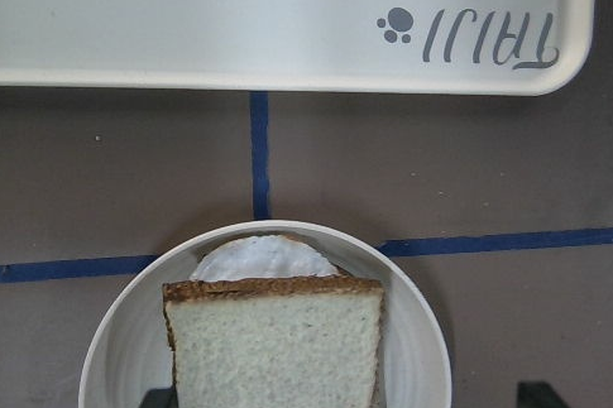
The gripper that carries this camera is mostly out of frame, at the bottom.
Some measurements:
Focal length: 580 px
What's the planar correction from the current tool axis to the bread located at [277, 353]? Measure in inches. left by 1.0 in; down by 1.4 in
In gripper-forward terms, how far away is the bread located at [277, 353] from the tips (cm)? 13.0 cm
